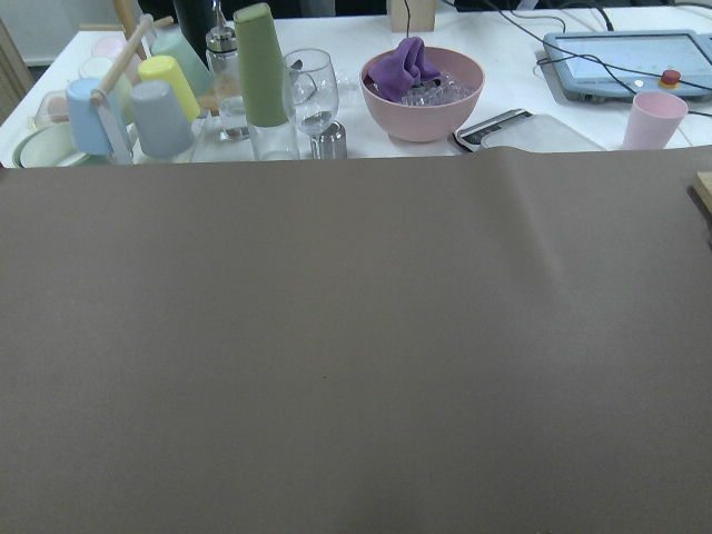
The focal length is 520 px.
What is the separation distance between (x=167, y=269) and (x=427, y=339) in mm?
281

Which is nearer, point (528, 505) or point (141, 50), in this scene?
point (528, 505)

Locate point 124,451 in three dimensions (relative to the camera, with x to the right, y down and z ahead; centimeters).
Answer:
(-18.6, 14.5, 41.3)

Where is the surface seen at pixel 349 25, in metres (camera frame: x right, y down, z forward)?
(-0.015, -0.553, 1.167)

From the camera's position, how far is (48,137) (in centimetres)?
80.6

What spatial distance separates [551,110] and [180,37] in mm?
626

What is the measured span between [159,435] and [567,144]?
2.239 ft

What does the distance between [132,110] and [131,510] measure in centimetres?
51.1

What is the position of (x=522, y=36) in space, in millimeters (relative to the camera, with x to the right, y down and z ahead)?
(356, -503, 1111)

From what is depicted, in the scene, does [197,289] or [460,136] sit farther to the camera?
[460,136]

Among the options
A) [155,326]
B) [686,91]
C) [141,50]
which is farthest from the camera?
[686,91]

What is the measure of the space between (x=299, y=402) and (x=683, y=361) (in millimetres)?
335

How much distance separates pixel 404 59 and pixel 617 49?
50.9cm

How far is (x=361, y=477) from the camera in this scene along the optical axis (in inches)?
15.47

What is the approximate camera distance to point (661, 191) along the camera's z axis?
601 millimetres

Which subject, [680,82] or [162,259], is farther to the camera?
[680,82]

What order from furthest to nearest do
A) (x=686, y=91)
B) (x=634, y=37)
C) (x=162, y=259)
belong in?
(x=634, y=37) → (x=686, y=91) → (x=162, y=259)

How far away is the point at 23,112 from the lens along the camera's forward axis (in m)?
0.948

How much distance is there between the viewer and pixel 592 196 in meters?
0.599

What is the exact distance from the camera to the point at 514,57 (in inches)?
41.27

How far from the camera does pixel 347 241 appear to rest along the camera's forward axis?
1.850 ft

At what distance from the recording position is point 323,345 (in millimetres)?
474

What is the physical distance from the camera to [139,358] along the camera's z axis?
471mm
